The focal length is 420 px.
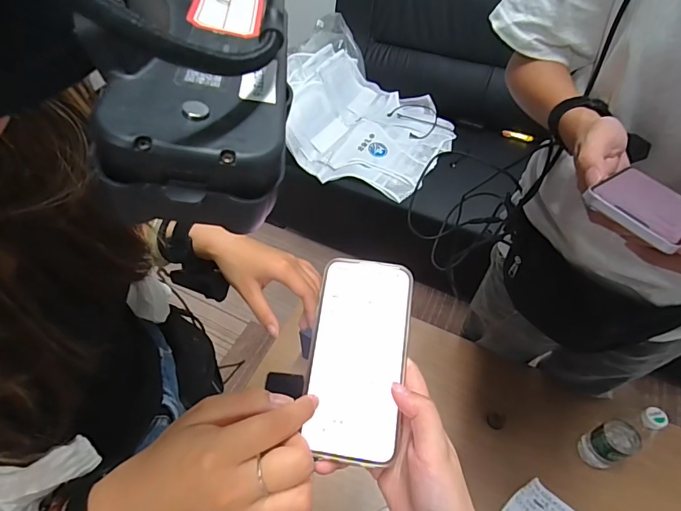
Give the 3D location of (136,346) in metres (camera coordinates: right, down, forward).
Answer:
(-0.231, 0.103, 0.465)

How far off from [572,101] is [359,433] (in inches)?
16.22

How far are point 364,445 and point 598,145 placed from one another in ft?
1.032

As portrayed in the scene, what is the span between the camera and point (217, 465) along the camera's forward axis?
236 mm

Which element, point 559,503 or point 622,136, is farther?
point 559,503

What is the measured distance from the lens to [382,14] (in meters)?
1.624

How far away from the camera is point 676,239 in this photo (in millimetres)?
306

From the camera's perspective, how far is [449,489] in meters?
0.263

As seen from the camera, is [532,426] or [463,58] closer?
[532,426]

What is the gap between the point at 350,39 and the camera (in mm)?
1685

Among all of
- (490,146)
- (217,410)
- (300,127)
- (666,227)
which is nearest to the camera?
(217,410)

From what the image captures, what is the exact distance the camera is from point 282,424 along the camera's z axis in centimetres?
25.4

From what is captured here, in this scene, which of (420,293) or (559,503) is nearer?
(559,503)

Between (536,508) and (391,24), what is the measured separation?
5.276 ft

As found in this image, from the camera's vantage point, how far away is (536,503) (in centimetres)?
82.2

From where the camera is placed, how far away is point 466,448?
887mm

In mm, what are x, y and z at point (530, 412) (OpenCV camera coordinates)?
(403, 335, 919)

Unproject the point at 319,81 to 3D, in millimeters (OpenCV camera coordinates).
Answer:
(-79, -653, 1552)

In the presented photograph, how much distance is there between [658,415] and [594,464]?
0.224m

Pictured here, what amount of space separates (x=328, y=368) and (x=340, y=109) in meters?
1.469

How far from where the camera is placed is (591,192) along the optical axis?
32.6cm

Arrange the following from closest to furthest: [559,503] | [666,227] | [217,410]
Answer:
[217,410] → [666,227] → [559,503]

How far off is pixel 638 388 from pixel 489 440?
2.859 ft
